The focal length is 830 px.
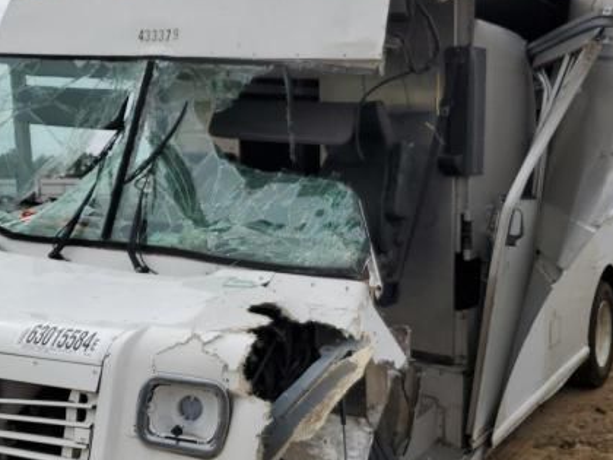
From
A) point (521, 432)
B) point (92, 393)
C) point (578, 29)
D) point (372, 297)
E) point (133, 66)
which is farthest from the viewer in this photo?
point (521, 432)

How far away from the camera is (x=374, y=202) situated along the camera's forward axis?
434 cm

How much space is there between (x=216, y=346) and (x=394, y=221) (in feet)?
6.50

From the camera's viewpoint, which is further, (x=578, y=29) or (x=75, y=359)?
(x=578, y=29)

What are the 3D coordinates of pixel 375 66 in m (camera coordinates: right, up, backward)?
(0.29, 0.68, -3.51)

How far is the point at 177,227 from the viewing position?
11.6ft

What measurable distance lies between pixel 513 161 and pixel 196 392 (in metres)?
3.15

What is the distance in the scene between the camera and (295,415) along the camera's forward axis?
2611 mm

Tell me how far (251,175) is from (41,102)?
1.27 metres

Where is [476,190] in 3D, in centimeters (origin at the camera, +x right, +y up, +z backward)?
(94, 22, -465)

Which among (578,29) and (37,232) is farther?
(578,29)

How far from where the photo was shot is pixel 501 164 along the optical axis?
4.99 meters

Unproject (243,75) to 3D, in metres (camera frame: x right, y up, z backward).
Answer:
(-0.29, 0.69, -3.77)

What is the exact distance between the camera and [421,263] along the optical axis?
469cm

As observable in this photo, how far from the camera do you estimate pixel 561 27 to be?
5097 mm

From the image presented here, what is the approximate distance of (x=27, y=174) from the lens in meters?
4.21

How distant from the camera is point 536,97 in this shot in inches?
211

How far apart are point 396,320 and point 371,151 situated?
1.02 meters

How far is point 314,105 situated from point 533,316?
6.51 feet

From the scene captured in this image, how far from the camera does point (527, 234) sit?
5.09 m

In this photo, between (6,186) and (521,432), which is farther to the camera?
(521,432)

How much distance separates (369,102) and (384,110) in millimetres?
113

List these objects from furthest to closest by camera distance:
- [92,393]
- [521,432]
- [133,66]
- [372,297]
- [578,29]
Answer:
[521,432] > [578,29] > [133,66] > [372,297] > [92,393]
